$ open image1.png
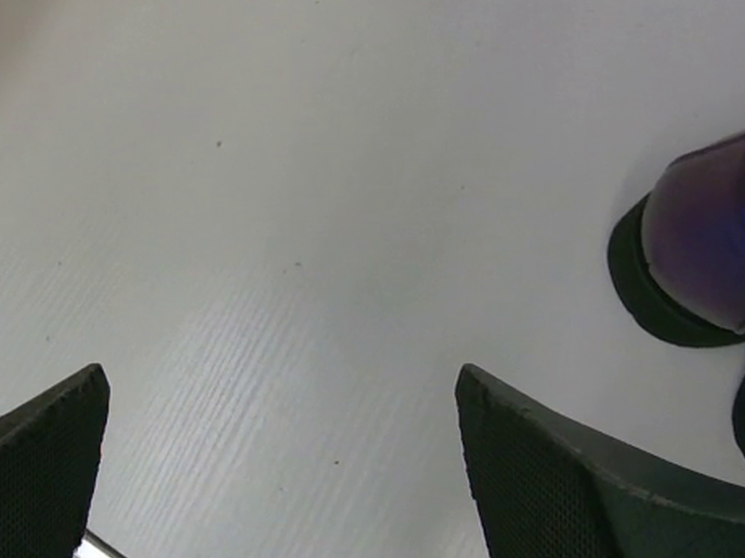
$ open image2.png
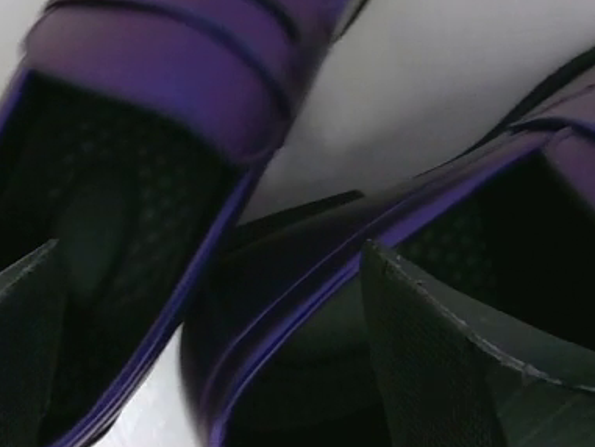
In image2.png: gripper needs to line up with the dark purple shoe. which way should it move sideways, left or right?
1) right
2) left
2) left

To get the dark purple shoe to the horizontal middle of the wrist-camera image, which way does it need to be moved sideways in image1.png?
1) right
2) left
2) left

